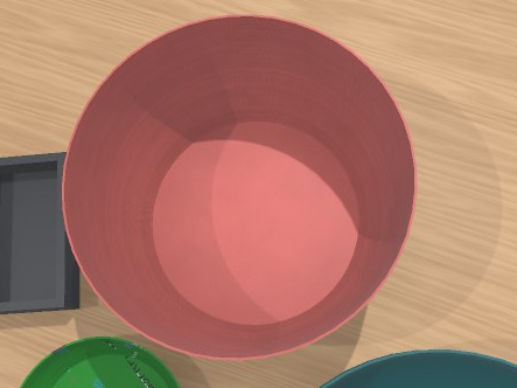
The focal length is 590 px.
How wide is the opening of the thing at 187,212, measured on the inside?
151 mm
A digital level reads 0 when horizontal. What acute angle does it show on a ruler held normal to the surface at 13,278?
90°
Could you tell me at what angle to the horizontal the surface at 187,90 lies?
80°
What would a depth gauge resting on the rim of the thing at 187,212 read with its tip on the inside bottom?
93 mm
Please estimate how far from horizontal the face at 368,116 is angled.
84°
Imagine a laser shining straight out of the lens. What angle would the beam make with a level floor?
75°
